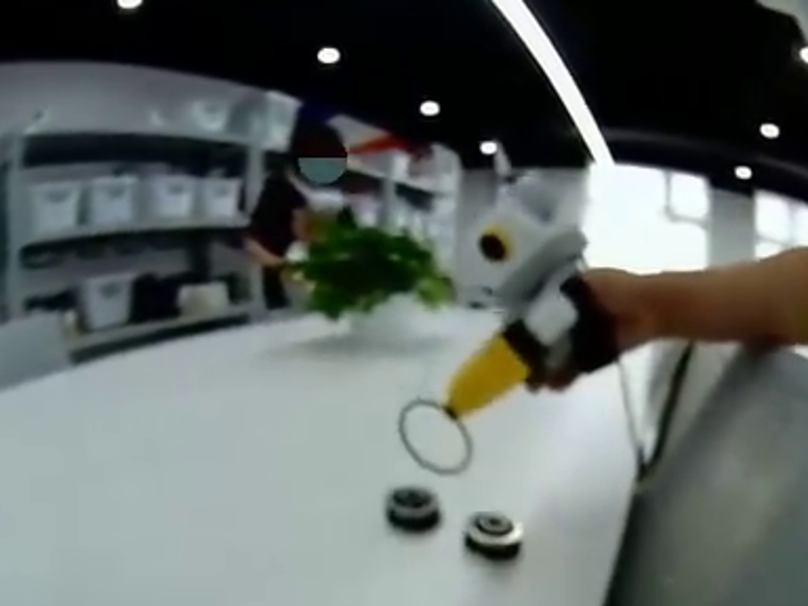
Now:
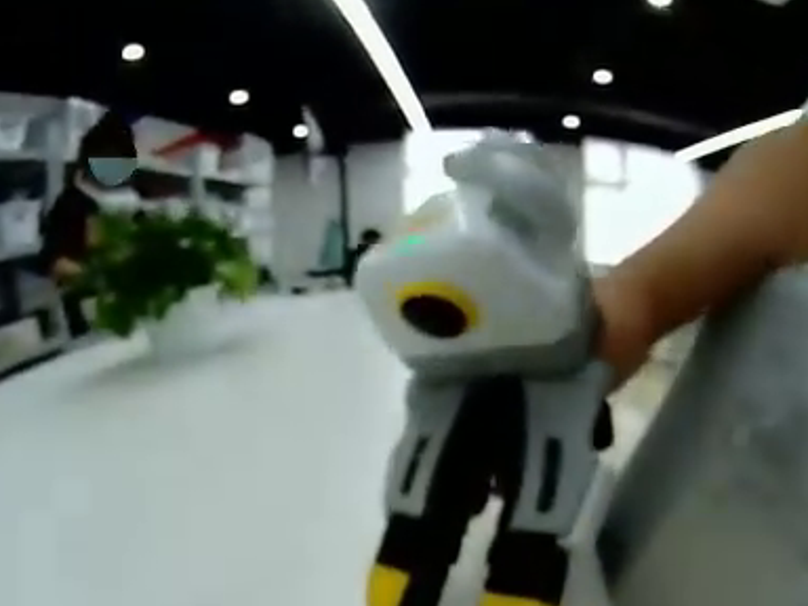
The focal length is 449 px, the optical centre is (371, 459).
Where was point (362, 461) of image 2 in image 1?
[507, 435]
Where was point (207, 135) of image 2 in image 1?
[398, 141]
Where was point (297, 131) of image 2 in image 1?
[484, 147]
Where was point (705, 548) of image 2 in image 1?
[690, 510]
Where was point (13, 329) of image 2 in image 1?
[203, 289]
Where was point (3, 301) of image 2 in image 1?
[192, 263]
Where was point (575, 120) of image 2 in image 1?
[747, 172]
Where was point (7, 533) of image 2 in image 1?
[260, 431]
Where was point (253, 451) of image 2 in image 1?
[437, 417]
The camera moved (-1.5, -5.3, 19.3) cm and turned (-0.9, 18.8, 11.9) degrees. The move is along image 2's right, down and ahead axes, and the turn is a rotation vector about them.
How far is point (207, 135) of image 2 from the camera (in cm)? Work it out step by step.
In image 1: (398, 141)
Lens distortion: too large to triangulate
Estimated depth: about 321.6 cm
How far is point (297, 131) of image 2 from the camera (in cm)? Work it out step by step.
In image 1: (484, 147)
Lens distortion: too large to triangulate
Estimated depth: about 415.6 cm
